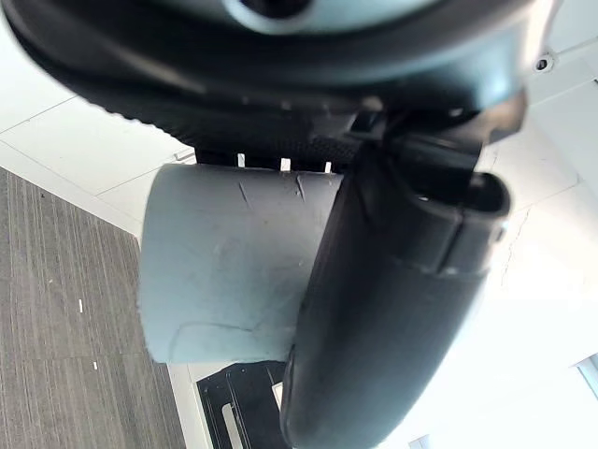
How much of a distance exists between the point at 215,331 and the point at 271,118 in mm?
57

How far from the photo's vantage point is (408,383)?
0.062m

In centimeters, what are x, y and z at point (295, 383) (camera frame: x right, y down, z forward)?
(-0.4, 3.9, 7.5)

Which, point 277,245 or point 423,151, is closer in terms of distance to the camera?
point 423,151

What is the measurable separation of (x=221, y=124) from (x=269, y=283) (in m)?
0.042

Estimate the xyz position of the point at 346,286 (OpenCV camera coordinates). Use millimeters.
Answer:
(7, 11, 59)

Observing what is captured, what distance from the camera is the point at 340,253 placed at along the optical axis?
60 mm

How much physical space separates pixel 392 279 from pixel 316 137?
1.36 inches

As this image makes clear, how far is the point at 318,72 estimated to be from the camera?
0.045m

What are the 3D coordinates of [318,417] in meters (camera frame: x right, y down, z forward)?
(0.002, 0.046, 0.071)

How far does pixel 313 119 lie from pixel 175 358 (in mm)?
72

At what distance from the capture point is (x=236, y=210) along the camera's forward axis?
8.2cm

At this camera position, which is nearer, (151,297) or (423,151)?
(423,151)

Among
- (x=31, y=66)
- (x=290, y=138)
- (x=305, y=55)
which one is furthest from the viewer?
(x=31, y=66)

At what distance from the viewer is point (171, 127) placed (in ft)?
0.216

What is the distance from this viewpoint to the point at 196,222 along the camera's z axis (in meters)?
0.079

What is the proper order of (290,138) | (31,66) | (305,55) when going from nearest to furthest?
(305,55)
(290,138)
(31,66)

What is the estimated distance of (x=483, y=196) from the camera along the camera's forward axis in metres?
0.052

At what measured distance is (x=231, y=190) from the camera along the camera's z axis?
3.34 inches

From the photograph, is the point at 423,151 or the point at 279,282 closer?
the point at 423,151

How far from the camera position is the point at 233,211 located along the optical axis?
0.082 m
